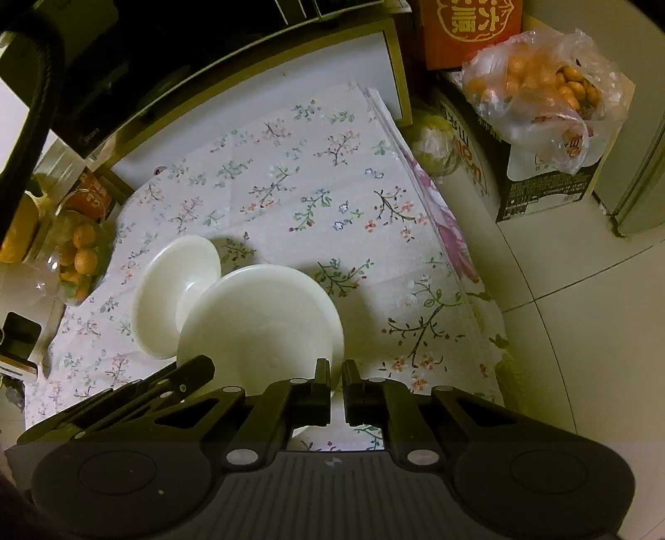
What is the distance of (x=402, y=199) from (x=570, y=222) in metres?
0.514

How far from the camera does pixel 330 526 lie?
0.038 metres

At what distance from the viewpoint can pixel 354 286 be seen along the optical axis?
24.1 centimetres

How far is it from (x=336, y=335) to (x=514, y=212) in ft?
1.788

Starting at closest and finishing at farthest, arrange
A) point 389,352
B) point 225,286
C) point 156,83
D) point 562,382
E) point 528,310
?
point 225,286 → point 389,352 → point 156,83 → point 562,382 → point 528,310

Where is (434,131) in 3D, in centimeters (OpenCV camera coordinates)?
(20.4, -32.8, 54.3)

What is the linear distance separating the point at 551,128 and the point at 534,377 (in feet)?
1.303

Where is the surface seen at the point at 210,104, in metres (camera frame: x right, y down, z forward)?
(-0.177, -0.266, 0.352)

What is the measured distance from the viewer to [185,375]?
0.144 m

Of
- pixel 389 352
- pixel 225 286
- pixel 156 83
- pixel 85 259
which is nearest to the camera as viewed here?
pixel 225 286

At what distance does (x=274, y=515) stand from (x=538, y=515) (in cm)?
4.5

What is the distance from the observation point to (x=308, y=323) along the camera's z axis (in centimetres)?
18.6

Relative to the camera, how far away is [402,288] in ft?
0.745

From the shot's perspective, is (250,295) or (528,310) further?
(528,310)

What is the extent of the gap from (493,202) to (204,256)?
521mm

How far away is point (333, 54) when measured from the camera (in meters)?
0.324

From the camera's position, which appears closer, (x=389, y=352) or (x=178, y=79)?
(x=389, y=352)

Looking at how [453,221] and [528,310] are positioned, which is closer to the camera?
[453,221]

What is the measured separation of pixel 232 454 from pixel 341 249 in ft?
0.714

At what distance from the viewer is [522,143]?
13.44 inches

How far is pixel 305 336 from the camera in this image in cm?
18.9

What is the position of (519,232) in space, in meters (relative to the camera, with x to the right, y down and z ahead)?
(0.373, -0.119, 0.533)

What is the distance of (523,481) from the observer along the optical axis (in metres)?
0.042
